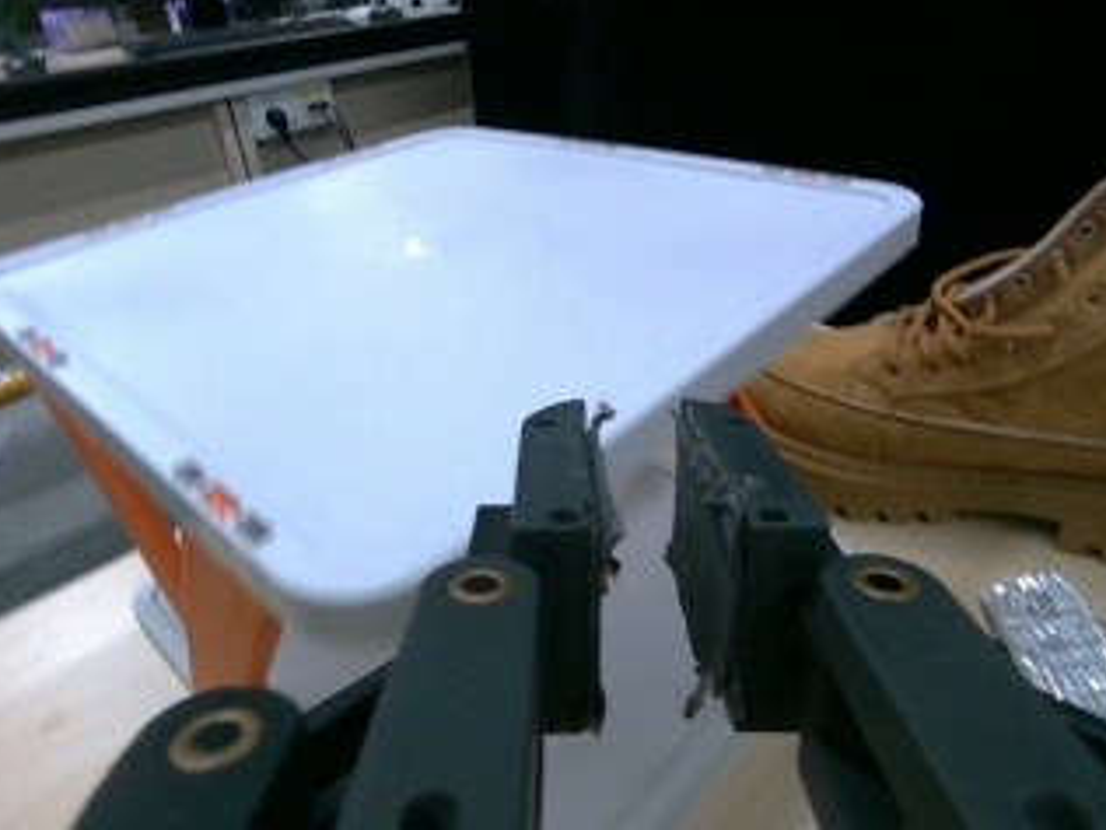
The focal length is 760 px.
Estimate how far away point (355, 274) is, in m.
0.24
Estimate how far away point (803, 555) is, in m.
0.07
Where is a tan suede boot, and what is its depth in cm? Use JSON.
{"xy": [1097, 390], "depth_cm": 29.3}
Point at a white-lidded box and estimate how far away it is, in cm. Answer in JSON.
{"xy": [411, 323], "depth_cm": 20.7}
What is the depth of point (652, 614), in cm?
32.4
